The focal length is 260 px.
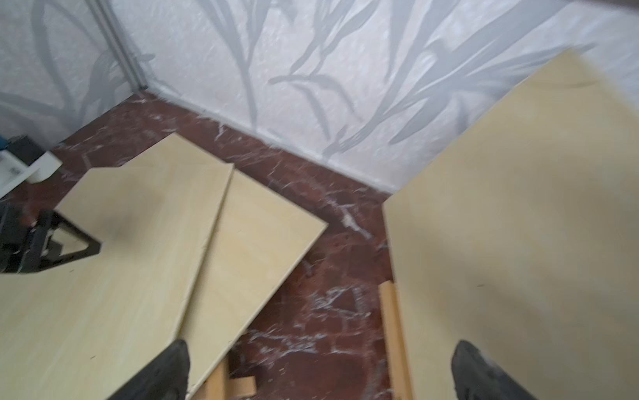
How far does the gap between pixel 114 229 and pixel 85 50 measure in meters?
0.49

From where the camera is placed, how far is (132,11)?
0.60 meters

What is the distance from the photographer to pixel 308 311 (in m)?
0.42

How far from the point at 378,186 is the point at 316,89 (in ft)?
0.75

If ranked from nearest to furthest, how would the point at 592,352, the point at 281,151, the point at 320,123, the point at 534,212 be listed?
the point at 592,352 < the point at 534,212 < the point at 320,123 < the point at 281,151

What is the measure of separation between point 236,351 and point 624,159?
0.47 meters

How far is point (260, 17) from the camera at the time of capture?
1.544ft

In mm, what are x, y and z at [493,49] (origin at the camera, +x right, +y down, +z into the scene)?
(231, -186, 350)

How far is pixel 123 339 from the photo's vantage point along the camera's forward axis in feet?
1.05

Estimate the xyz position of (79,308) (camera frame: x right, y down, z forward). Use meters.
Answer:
(-0.324, 0.136, 0.352)

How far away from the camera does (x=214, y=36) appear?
545 mm

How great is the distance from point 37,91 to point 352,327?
82.2 cm

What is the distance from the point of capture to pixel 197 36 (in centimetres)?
56.4

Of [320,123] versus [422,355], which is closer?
[422,355]

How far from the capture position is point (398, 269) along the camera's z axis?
1.331 feet

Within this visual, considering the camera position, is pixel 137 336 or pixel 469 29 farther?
pixel 469 29

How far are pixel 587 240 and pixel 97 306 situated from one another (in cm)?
54.7

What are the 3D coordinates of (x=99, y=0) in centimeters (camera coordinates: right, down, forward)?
(-50.9, -43.0, 60.9)

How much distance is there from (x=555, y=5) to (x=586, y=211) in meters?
0.23

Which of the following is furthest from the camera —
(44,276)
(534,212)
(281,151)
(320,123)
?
(281,151)

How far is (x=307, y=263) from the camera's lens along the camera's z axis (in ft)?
1.54

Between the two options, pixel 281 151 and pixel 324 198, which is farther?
pixel 281 151

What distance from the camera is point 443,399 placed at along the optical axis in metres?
0.29
